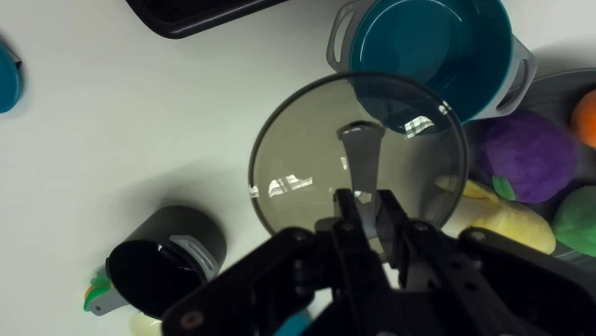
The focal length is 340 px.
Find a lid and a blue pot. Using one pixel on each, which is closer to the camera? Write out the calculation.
Lid: at (363, 134), depth ≈ 17.8 cm
Blue pot: at (441, 42), depth ≈ 31.2 cm
Compare the depths: 17.8 < 31.2
Answer: lid
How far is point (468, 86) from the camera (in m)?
0.289
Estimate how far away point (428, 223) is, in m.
0.130
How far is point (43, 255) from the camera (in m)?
0.507
